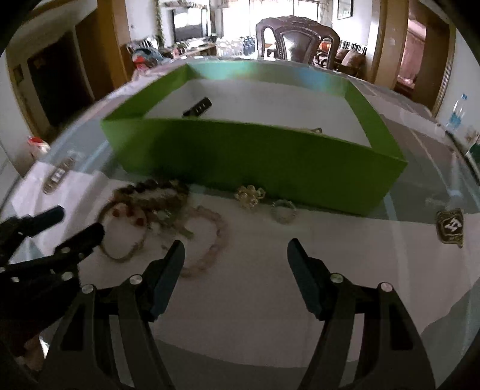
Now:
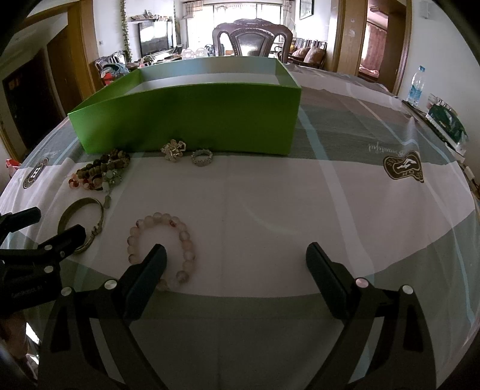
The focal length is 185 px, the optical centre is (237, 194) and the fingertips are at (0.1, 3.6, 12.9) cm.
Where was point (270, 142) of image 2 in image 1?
[357, 204]
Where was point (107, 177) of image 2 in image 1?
[158, 218]
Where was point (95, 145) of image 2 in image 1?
[135, 162]
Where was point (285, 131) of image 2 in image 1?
[374, 197]
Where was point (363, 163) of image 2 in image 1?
[422, 223]
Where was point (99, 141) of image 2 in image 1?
[141, 158]
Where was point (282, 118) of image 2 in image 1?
[374, 185]
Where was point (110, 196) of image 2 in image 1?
[163, 243]
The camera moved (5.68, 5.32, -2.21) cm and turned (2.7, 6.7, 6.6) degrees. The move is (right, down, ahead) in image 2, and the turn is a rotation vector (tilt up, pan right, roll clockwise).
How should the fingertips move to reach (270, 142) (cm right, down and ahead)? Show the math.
In image 1: (357, 204)
Lens distortion: too large to triangulate
Estimated depth ≈ 16.8 cm
Right of the camera ≈ 3.1 cm
Down from the camera ≈ -4.9 cm
Offset = (right, down, depth) - fingertips = (3.1, -4.9, 16.8) - (0.1, 3.6, 12.9) = (3.0, -8.5, 3.9) cm
Between the fingers? no
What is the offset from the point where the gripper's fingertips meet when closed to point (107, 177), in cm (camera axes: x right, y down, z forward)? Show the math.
In image 1: (158, 218)
Lens distortion: too large to triangulate
Estimated depth ≈ 14.8 cm
Right of the camera ≈ -12.7 cm
Down from the camera ≈ -1.7 cm
Offset = (right, down, depth) - fingertips = (-12.7, -1.7, 14.8) - (0.1, 3.6, 12.9) = (-12.8, -5.3, 1.9) cm
Between the fingers? no
